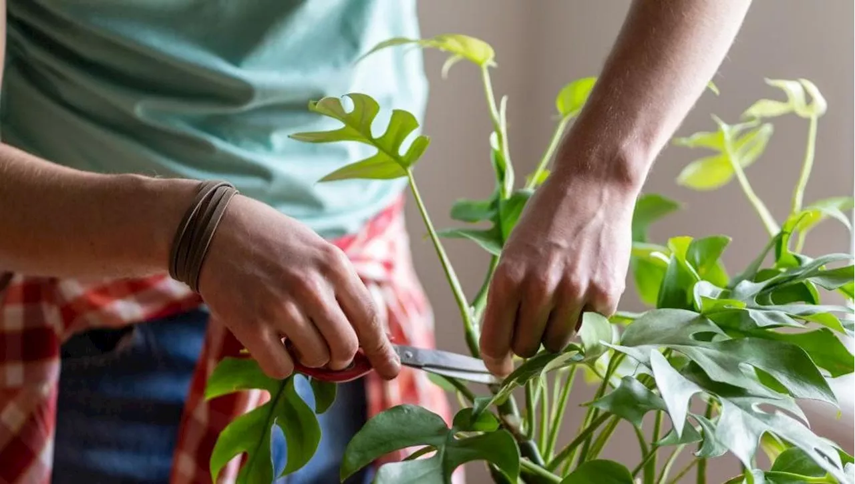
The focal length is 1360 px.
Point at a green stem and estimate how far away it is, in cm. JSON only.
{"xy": [448, 271], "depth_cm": 91.1}
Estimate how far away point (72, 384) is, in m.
1.08
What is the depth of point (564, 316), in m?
0.81
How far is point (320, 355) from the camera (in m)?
0.84
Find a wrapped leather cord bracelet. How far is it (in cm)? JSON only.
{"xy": [198, 231], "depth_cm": 83.7}
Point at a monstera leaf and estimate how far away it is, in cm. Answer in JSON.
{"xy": [364, 134], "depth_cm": 89.4}
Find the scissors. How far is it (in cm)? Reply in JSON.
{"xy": [411, 360], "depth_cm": 87.5}
